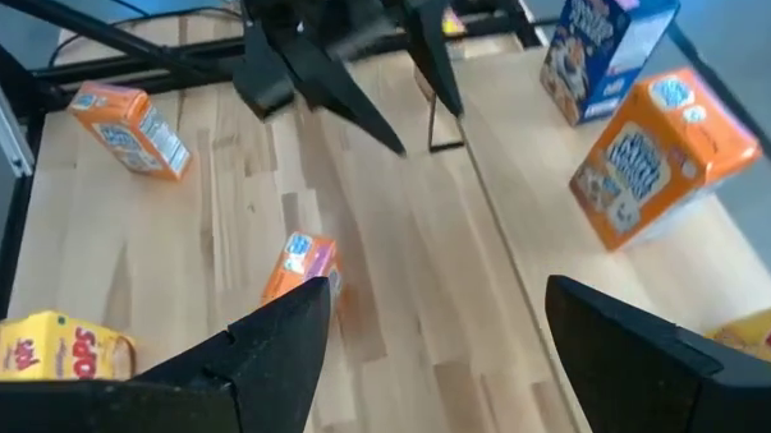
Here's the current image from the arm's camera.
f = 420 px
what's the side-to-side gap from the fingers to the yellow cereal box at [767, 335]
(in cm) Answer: 21.0 to the right
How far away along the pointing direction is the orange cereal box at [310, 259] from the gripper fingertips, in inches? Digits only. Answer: 9.0
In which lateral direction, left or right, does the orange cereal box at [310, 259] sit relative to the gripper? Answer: left
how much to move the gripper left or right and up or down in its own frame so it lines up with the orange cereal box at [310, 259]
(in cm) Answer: 9.4 to the left, then 10.2 down
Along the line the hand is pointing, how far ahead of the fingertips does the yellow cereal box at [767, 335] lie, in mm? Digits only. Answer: 115
